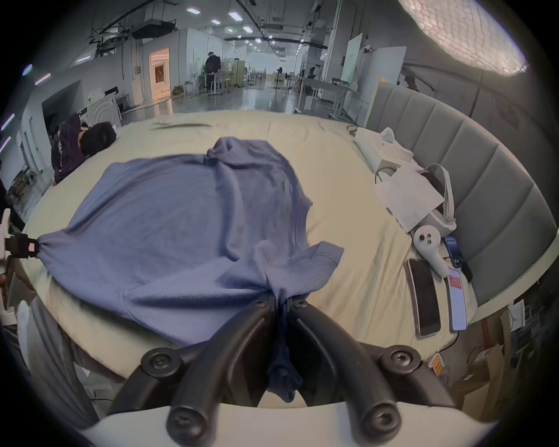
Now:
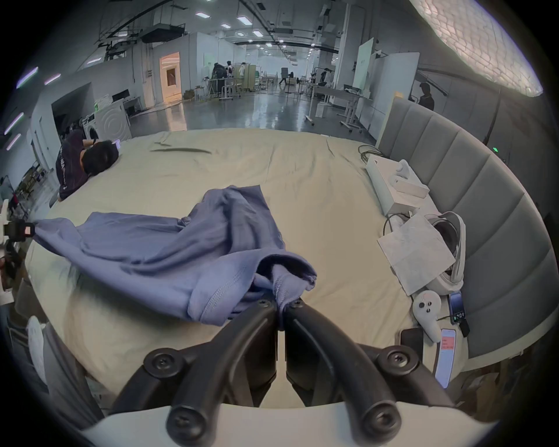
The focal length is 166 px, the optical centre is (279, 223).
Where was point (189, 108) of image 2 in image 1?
[178, 103]
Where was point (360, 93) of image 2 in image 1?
[348, 86]
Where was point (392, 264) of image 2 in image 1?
[387, 205]
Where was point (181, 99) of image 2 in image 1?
[169, 95]
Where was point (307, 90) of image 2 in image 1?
[295, 85]
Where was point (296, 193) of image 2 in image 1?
[294, 152]
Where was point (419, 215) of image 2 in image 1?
[406, 168]
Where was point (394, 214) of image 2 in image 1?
[383, 168]
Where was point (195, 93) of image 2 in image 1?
[184, 89]
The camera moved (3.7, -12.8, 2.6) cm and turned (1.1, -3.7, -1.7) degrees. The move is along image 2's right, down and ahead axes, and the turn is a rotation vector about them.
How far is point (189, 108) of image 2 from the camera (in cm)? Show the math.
Same point in image 1: (178, 103)
Lens distortion: too large to triangulate
Depth ≈ 358.3 cm
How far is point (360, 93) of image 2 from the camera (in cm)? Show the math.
Same point in image 1: (348, 86)
Lens distortion: too large to triangulate
Depth ≈ 236.3 cm
